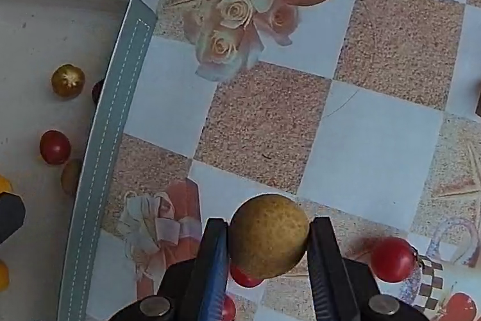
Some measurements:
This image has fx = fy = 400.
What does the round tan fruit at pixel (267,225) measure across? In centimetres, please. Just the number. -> 2.2
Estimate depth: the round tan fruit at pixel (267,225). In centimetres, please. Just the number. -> 10.8
